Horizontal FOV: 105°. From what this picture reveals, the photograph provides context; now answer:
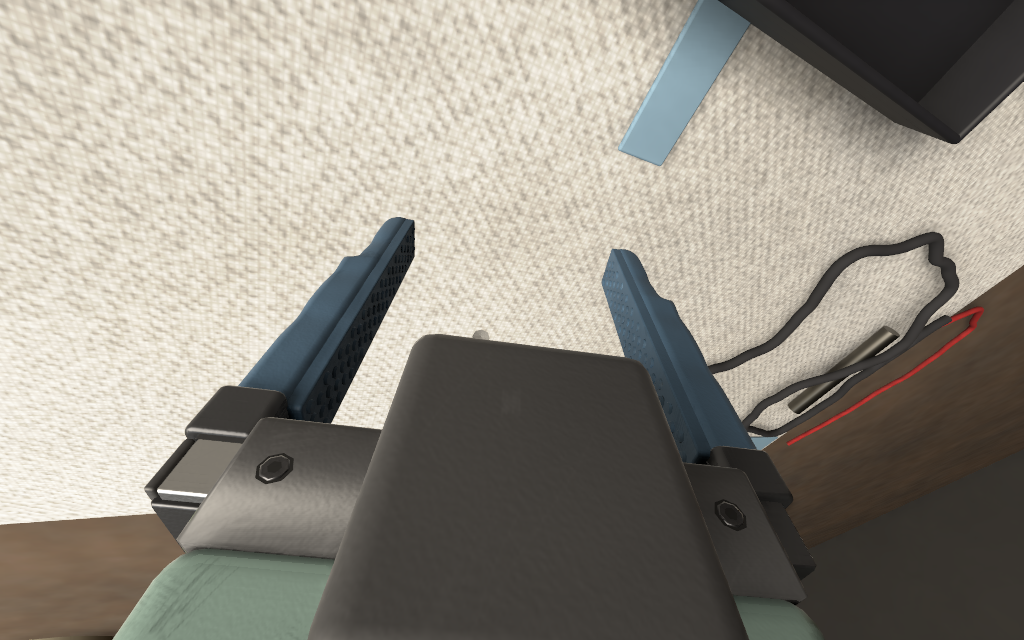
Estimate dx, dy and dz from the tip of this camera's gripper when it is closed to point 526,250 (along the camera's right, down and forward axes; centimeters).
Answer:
(1.2, -2.7, 14.7)

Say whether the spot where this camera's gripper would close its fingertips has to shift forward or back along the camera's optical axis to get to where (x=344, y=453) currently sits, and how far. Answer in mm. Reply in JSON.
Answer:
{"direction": "back", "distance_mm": 107}

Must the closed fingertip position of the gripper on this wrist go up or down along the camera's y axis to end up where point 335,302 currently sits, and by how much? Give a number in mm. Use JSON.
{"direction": "down", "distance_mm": 24}

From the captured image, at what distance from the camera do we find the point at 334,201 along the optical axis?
25.0 cm

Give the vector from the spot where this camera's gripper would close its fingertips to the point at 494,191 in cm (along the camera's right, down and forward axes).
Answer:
(-1.2, -6.0, 10.6)

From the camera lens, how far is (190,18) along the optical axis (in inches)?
7.02

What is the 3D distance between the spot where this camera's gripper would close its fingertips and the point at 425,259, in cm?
14.6

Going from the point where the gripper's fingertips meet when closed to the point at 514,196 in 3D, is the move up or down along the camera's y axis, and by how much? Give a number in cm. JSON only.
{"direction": "up", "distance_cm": 5.8}

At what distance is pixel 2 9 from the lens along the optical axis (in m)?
0.163

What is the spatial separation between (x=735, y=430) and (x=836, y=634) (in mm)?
3268

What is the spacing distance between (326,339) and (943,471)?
7.981ft

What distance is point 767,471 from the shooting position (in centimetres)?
7.9

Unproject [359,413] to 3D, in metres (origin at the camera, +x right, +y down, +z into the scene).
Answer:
(-0.157, 0.096, 0.405)

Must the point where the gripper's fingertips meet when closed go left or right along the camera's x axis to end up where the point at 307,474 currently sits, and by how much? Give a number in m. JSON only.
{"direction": "left", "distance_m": 0.029}

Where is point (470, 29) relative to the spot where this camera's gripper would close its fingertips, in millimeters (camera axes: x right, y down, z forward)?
(-22, -123, 40)

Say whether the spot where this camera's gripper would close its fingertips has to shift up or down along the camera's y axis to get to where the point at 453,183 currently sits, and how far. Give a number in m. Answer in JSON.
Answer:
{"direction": "up", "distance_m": 0.062}

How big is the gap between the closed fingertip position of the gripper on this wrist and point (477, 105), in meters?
0.119

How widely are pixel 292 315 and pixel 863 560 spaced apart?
10.086 feet

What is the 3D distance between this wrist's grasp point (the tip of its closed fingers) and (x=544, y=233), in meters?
0.147

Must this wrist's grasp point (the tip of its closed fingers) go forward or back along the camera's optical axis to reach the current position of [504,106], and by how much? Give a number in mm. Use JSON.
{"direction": "forward", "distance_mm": 69}
